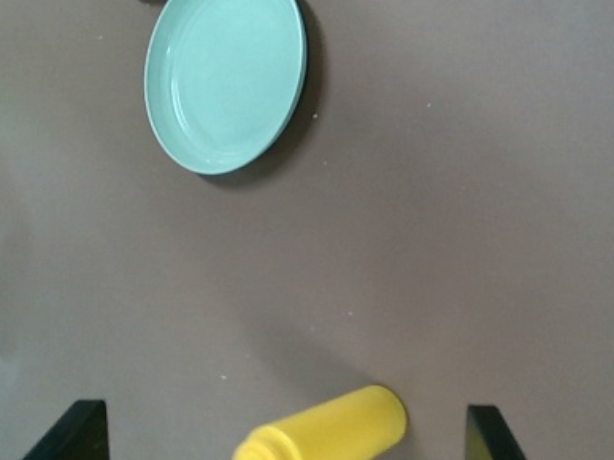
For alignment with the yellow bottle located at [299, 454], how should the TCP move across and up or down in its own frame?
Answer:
0.7 centimeters to the left, 11.4 centimeters down
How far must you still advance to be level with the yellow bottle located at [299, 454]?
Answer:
18.3 centimeters
